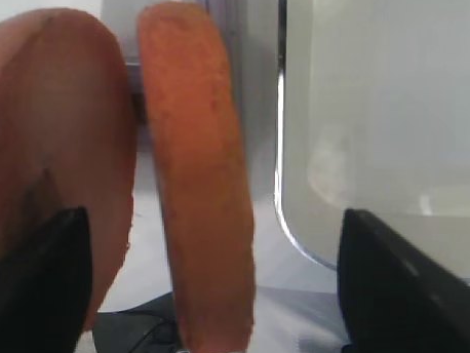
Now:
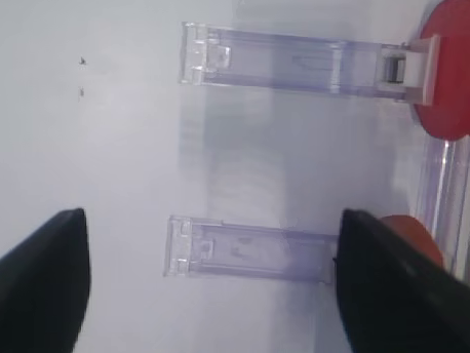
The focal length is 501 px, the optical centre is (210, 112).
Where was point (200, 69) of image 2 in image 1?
out of view
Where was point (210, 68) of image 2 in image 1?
out of view
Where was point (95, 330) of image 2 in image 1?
out of view
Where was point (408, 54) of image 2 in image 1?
out of view
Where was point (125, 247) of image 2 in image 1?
out of view
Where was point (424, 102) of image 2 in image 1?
out of view
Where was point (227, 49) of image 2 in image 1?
out of view
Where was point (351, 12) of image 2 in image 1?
out of view
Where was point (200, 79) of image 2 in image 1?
out of view
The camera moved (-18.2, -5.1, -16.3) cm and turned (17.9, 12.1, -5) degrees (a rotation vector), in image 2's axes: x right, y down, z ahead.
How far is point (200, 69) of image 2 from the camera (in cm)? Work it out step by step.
In image 1: out of view, so can't triangulate
Depth ≈ 32.2 cm
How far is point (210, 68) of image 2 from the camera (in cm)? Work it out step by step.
In image 1: out of view, so can't triangulate
Depth ≈ 32.2 cm
